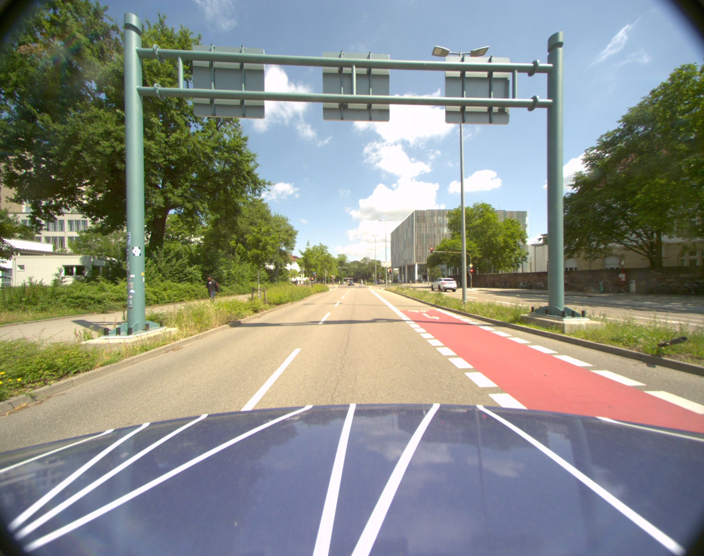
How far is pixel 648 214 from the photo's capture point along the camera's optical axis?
1838 centimetres

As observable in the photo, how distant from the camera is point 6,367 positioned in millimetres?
3714

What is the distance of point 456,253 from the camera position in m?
42.4

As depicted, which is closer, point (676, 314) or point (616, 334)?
point (616, 334)

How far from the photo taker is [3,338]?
266 inches

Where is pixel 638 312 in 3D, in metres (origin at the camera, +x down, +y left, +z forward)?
(1.58, -14.38, 12.48)

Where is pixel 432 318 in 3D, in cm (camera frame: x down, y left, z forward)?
(148, -313, 981)

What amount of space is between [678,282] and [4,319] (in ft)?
128

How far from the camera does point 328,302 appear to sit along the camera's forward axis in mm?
17824

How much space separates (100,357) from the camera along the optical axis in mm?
4856

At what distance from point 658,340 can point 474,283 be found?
1730 inches

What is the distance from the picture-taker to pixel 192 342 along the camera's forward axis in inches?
260

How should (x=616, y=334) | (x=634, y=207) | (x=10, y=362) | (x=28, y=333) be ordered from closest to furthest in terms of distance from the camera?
(x=10, y=362)
(x=616, y=334)
(x=28, y=333)
(x=634, y=207)

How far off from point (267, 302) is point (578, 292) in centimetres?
3017

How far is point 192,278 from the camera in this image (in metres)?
16.8

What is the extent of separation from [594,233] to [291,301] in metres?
26.7

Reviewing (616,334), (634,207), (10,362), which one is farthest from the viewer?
(634,207)

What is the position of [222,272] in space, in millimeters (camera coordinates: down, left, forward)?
(-623, 10102, 19127)

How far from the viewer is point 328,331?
26.3 feet

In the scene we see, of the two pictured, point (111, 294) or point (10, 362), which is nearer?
point (10, 362)

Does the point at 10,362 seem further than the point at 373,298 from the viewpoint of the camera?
No

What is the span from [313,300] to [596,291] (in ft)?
89.4

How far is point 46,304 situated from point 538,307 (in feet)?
61.3
